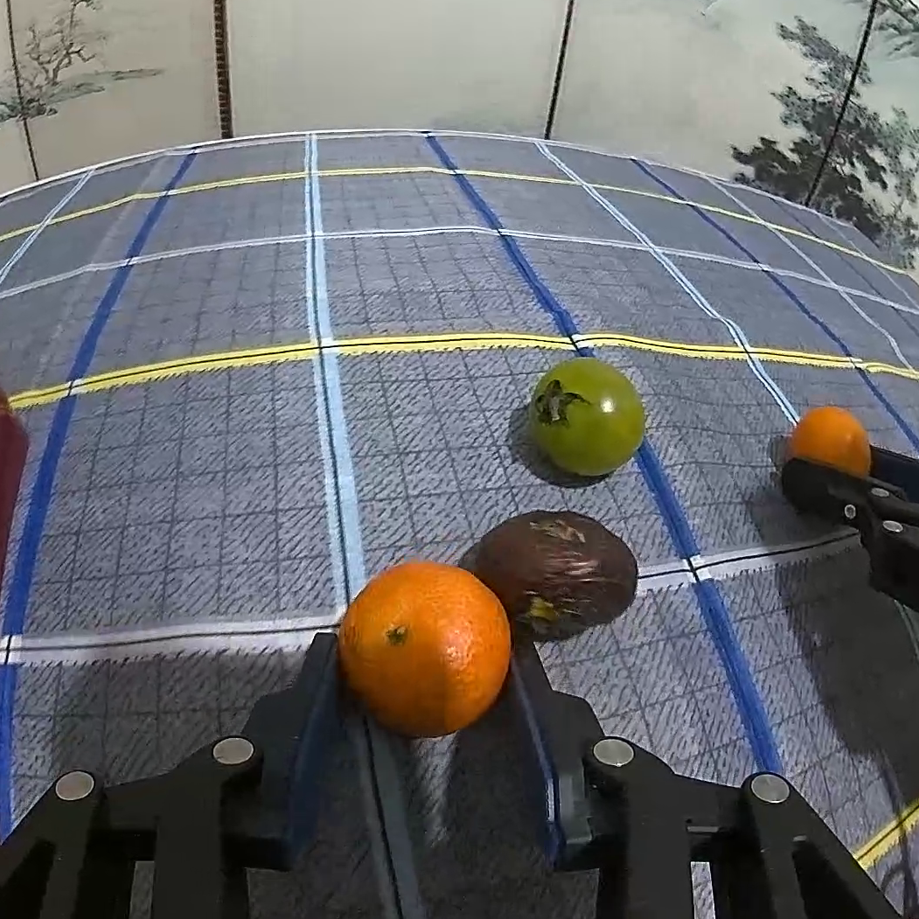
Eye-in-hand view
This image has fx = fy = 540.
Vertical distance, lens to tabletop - 127 millimetres
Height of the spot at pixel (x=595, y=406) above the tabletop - 28 millimetres
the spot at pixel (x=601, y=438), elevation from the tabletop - 22 millimetres
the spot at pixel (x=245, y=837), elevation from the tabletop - 49 millimetres
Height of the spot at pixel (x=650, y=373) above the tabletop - 0 millimetres
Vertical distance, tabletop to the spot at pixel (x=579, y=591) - 23 millimetres
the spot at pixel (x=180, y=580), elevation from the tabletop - 0 millimetres
